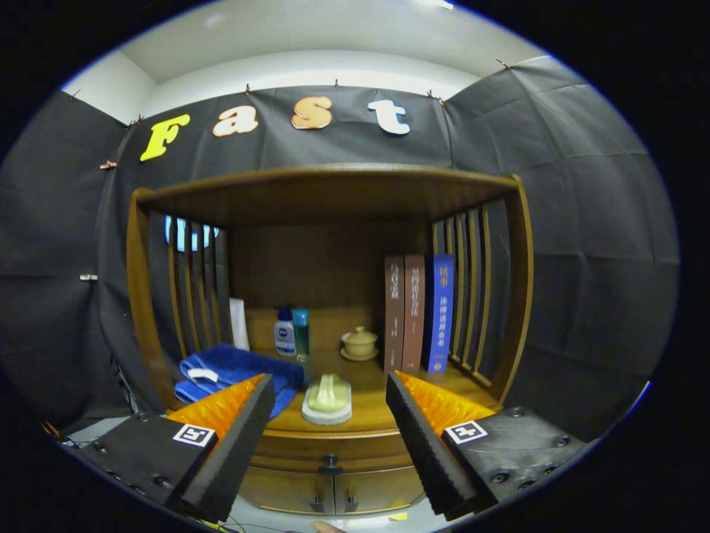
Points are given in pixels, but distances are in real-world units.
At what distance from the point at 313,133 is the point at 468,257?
920 mm

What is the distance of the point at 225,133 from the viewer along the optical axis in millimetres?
867

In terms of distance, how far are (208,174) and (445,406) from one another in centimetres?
115.2

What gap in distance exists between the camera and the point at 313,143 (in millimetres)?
923

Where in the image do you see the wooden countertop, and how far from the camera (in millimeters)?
(370, 403), 332 millimeters

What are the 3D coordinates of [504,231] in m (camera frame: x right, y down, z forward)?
(0.590, -0.162, 0.811)

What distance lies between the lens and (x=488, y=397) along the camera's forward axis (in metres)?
0.298

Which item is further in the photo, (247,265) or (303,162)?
(303,162)

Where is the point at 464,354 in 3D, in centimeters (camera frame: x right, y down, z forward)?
(21.9, 19.4, 41.2)

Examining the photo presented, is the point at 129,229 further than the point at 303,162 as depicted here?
No

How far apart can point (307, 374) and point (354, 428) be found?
203mm

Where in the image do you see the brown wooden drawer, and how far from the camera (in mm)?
[326, 450], 237 mm

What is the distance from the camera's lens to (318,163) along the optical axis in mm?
922

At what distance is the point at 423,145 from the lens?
98.9 cm

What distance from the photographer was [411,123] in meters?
0.991

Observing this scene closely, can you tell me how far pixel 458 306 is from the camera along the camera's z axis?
0.458 meters

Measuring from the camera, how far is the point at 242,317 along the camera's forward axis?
49.1 cm

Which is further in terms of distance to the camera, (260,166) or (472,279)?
(260,166)

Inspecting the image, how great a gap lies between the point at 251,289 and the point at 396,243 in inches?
15.39
